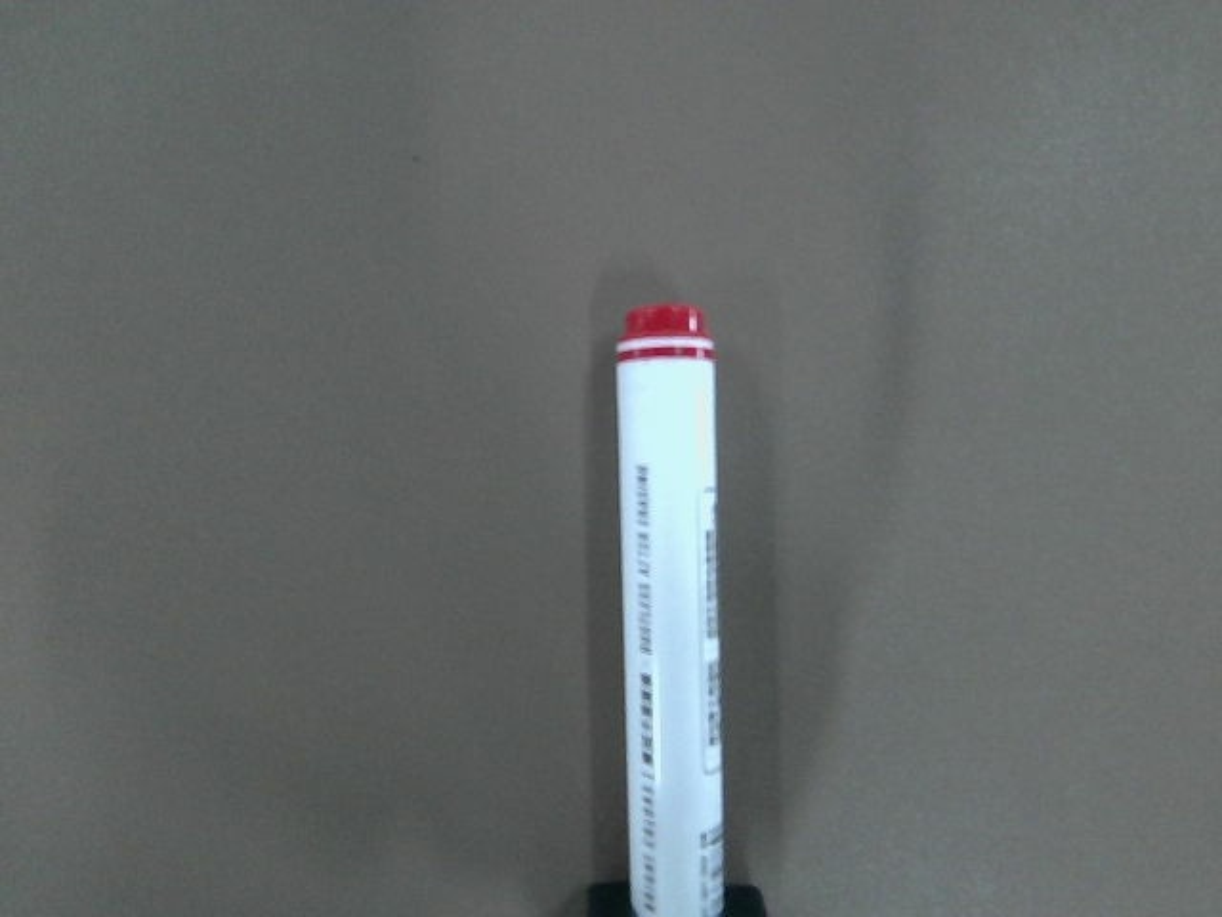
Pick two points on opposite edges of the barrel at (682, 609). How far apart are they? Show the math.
Actual size ≈ 1.5 cm
Edges: (623, 611), (718, 609)
Size in the image = √((718 - 623)² + (611 - 609)²) = 95 px
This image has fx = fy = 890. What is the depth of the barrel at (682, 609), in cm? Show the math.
Depth = focal length × actual size / size in the image = 890 × 1.5 / 95 = 14.1 cm
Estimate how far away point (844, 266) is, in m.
0.152
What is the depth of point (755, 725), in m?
0.152
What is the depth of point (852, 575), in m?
0.153
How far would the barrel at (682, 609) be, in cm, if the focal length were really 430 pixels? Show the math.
Depth = focal length × actual size / size in the image = 430 × 1.5 / 95 = 6.8 cm
